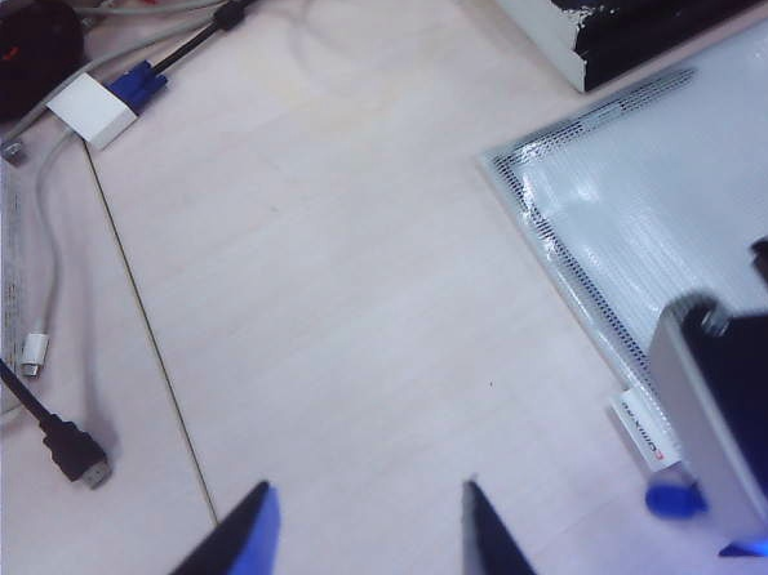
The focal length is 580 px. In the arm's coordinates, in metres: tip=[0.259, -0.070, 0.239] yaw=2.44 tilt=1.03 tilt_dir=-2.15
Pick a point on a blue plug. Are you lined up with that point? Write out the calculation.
Blue plug: at (140, 85)
Spot straight below the gripper: (488, 569)
Offset right in the picture: about -0.248 m
Offset up in the picture: about 0.318 m
Picture right, in the arm's axes = (cos(yaw), sin(yaw)) = (cos(2.44), sin(2.44)) = (-0.764, 0.645)
Picture up, in the arm's axes = (-sin(yaw), cos(yaw)) = (-0.645, -0.764)
Move = offset right * picture right + offset up * picture up = -0.248 * (-0.764, 0.645) + 0.318 * (-0.645, -0.764) = (-0.016, -0.403) m
New position = tip + move = (0.259, -0.070) + (-0.016, -0.403) = (0.243, -0.473) m
Length of the move = sqrt((-0.016)^2 + (-0.403)^2) = 0.403 m
Lined up (within 0.02 m)? 0.403 >= 0.02, so no
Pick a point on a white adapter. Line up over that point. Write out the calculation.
White adapter: at (94, 110)
Spot straight below the gripper: (488, 569)
Offset right in the picture: about -0.277 m
Offset up in the picture: about 0.296 m
Picture right, in the arm's axes = (cos(yaw), sin(yaw)) = (cos(2.44), sin(2.44)) = (-0.764, 0.645)
Picture up, in the arm's axes = (-sin(yaw), cos(yaw)) = (-0.645, -0.764)
Move = offset right * picture right + offset up * picture up = -0.277 * (-0.764, 0.645) + 0.296 * (-0.645, -0.764) = (0.021, -0.405) m
New position = tip + move = (0.259, -0.070) + (0.021, -0.405) = (0.280, -0.475) m
Length of the move = sqrt(0.021^2 + (-0.405)^2) = 0.406 m
Already lined up (within 0.02 m)? 0.406 >= 0.02, so no
